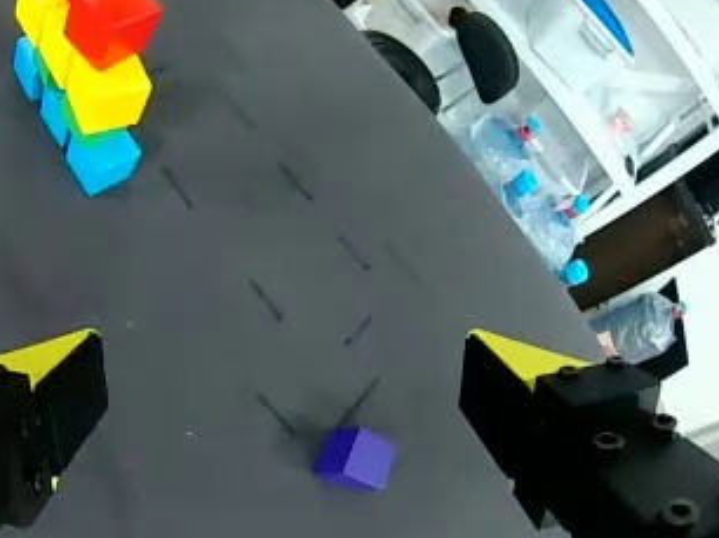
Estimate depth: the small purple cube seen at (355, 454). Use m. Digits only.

0.266

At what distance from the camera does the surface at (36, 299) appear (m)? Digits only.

0.217

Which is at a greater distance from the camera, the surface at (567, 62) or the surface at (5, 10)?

surface at (567, 62)

